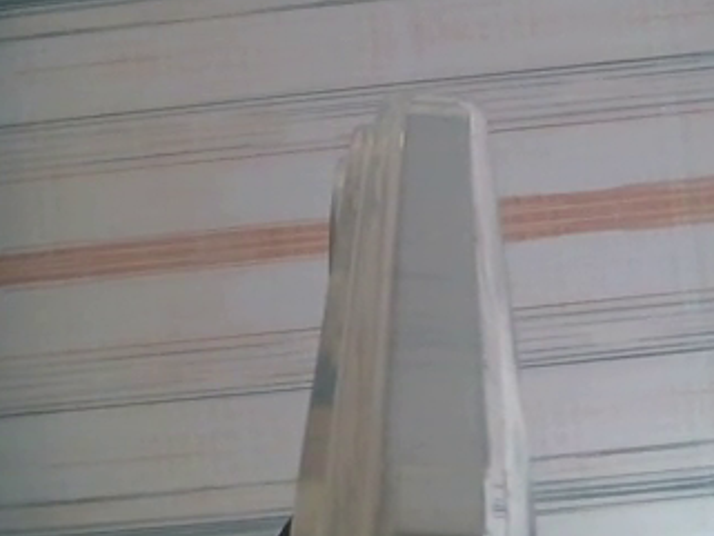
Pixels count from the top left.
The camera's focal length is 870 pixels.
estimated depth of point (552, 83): 70.5 centimetres
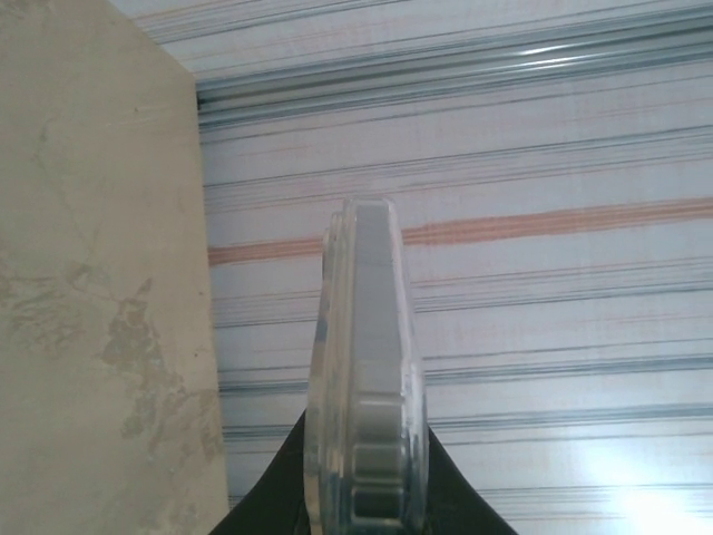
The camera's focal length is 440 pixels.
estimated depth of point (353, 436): 6.7 centimetres
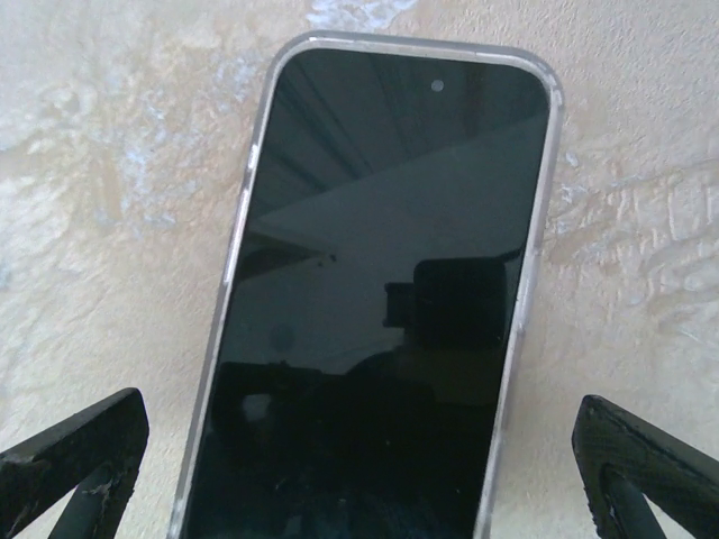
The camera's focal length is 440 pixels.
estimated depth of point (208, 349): 11.8 centimetres
